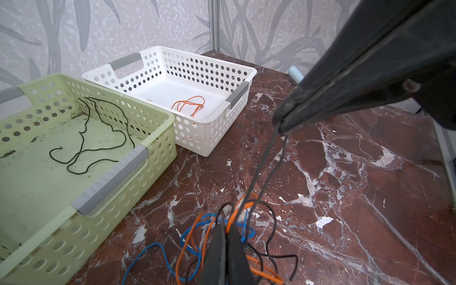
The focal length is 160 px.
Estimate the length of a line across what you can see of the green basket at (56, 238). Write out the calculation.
Actual size: about 26.5 cm
Edges: (88, 82), (88, 258)
Size in the image = 258 - 82 = 176 px
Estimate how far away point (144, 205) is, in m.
0.227
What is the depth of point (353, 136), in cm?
33.8
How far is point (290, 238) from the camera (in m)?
0.204
